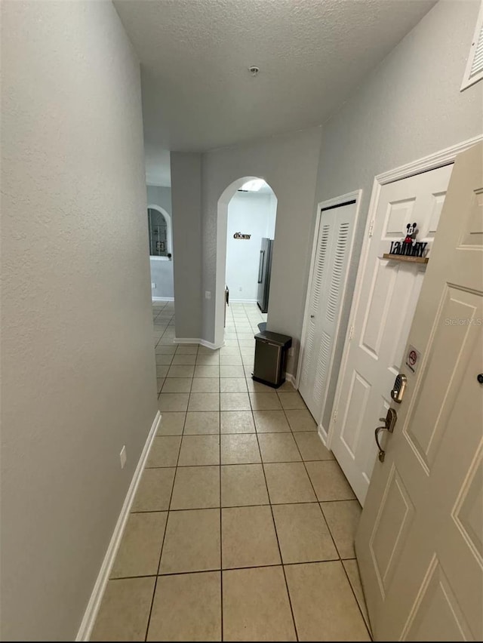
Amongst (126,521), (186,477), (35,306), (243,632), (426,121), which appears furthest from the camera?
(186,477)

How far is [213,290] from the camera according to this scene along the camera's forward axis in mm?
3555

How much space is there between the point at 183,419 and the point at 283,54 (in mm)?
2734

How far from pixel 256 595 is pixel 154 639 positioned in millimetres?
738

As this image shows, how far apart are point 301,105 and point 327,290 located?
1.47 metres

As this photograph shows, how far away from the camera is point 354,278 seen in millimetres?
1752

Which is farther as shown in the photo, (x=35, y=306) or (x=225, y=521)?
(x=225, y=521)

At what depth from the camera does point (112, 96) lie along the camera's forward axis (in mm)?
1171

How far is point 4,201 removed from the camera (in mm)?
604

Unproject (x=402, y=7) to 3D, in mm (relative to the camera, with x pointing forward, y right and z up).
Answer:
(1104, 724, 1412)

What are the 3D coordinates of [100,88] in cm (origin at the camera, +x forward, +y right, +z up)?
(106, -60, 100)

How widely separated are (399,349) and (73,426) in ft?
5.02

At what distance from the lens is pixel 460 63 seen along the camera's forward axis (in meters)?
0.97

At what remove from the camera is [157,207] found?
5984 mm

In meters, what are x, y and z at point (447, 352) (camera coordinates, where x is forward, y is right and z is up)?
(0.78, 0.65, -0.10)

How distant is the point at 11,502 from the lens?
2.10 ft

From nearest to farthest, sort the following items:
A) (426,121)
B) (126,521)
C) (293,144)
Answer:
(426,121)
(126,521)
(293,144)

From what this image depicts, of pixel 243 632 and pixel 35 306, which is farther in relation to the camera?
pixel 243 632

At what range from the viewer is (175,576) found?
1182mm

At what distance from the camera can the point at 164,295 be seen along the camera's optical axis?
641 centimetres

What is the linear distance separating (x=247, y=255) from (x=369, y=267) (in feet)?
15.8

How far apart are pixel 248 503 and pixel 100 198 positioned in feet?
6.29

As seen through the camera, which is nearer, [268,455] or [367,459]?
[367,459]
